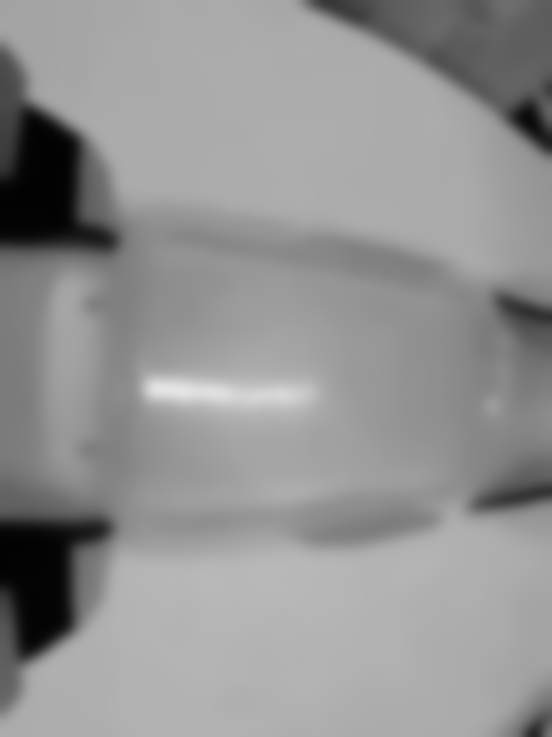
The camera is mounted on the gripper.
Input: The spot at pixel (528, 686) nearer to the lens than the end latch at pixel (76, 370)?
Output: no
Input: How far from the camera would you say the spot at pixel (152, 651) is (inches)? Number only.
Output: 5.0
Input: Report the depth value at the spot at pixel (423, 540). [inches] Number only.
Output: 7.2
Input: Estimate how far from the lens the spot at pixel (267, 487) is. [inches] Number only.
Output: 5.7
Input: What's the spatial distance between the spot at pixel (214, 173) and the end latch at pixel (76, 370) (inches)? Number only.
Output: 3.1
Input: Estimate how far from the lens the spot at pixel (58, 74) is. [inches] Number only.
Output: 4.4
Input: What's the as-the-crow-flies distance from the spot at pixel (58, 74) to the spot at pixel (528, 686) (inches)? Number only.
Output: 19.9
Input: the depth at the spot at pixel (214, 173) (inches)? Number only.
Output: 5.5
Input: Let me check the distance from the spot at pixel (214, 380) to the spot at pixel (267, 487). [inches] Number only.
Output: 1.6
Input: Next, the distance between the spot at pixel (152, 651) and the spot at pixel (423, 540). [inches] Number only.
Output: 5.1
